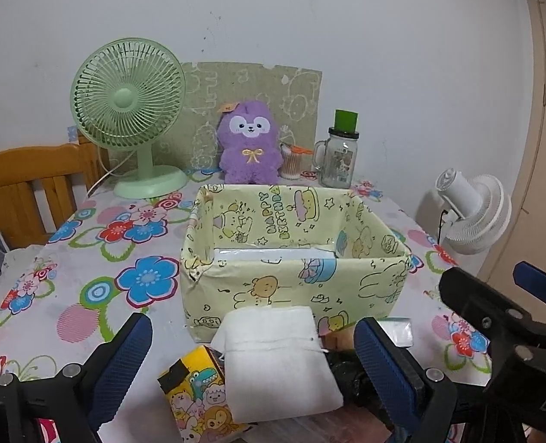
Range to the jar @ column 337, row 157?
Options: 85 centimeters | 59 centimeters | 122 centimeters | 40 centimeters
59 centimeters
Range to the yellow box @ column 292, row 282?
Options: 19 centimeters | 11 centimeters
19 centimeters
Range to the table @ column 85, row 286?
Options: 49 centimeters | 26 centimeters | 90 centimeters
26 centimeters
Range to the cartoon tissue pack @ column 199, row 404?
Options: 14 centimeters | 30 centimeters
14 centimeters
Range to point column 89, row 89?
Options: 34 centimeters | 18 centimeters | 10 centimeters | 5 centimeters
34 centimeters
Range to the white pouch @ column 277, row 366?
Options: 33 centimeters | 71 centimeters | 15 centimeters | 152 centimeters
15 centimeters
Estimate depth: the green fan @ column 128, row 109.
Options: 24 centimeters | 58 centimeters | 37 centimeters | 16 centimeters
37 centimeters
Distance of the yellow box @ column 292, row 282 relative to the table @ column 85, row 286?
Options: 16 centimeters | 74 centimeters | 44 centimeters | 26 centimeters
26 centimeters
